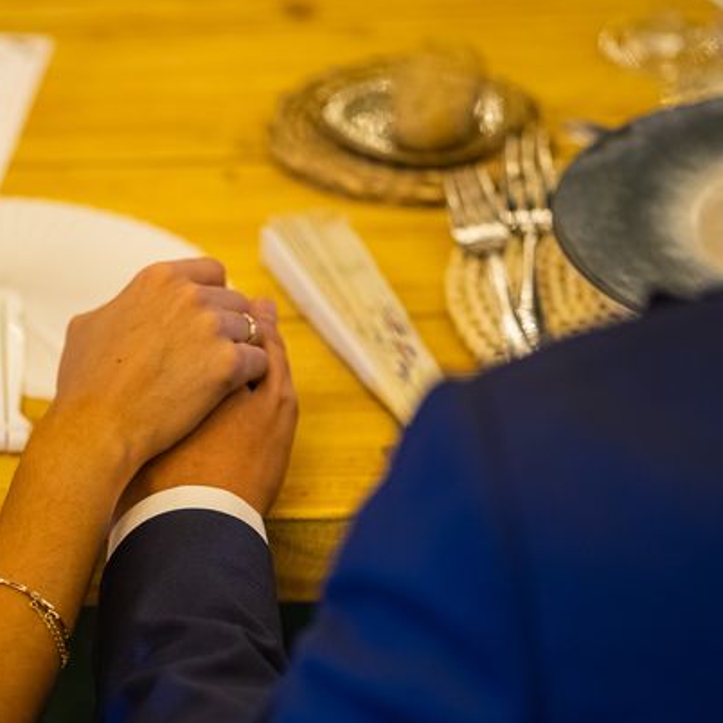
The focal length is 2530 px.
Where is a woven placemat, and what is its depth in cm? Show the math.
Location: (351, 164)
Edge pixels: (268, 128), (520, 124)
Size in pixels = √((520 − 268)² + (128 − 124)²) = 252 px
Actual size ≈ 15.8 cm
Distance from the camera = focal length × actual size / size in pixels = 2530 × 15.8 / 252 = 158.6 cm
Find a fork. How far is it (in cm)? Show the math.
Location: (527, 216)
Edge pixels: (527, 128), (533, 348)
Size in pixels = √((533 − 527)² + (348 − 128)²) = 220 px
Actual size ≈ 13.4 cm
Distance from the camera = focal length × actual size / size in pixels = 2530 × 13.4 / 220 = 154.1 cm
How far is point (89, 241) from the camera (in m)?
1.499
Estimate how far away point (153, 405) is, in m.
1.337
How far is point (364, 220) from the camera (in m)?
1.541
